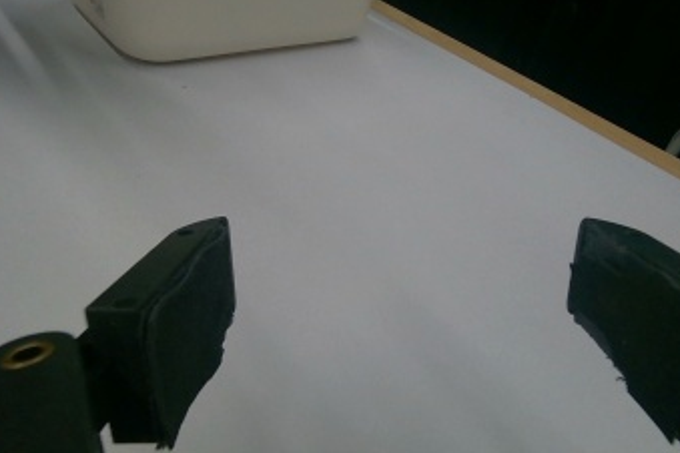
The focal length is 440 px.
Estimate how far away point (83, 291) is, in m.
0.177
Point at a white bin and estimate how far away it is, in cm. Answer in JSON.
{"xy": [171, 17], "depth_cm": 30.9}
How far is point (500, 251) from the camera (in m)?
0.249
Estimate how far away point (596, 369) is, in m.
0.200
